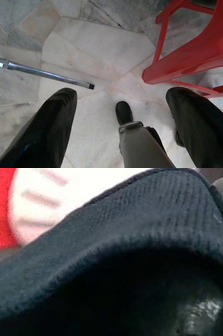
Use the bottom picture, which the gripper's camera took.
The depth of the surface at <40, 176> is 63.9 centimeters.
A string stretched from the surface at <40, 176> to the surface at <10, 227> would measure 13.9 centimeters.
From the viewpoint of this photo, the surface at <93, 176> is 65.0 centimeters away.
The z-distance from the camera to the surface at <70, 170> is 64.0 centimeters.
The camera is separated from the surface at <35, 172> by 64.0 centimeters.
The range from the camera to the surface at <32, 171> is 64.2 centimeters.
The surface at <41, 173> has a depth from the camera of 63.9 centimeters.
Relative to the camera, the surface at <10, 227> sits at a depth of 72.0 centimeters.
